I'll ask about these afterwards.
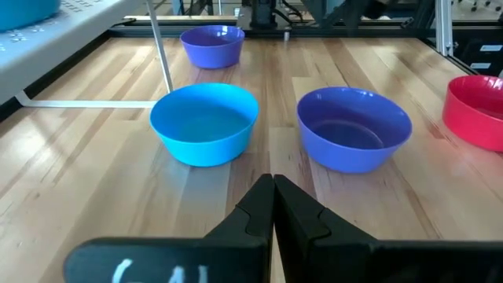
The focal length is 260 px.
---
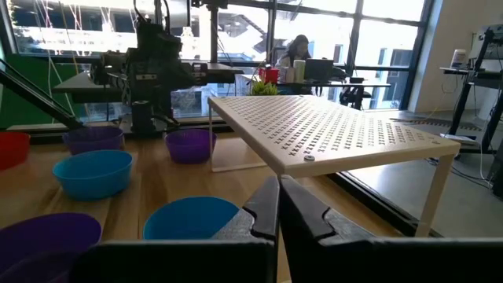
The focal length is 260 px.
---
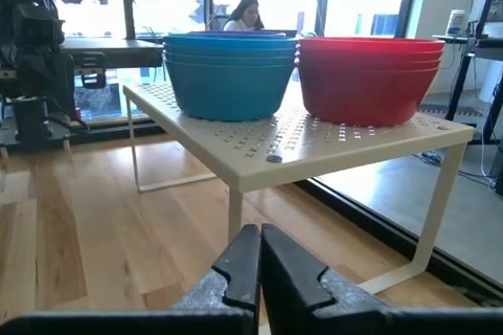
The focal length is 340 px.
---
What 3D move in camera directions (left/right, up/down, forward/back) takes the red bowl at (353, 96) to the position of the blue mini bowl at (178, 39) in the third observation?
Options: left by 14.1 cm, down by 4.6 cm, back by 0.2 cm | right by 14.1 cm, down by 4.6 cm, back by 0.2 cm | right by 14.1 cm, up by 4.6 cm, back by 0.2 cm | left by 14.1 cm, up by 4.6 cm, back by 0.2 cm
left by 14.1 cm, up by 4.6 cm, back by 0.2 cm
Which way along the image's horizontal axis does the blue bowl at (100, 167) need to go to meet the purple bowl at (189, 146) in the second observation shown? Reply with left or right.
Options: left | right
right
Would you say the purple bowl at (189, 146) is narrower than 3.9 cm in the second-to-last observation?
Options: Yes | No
No
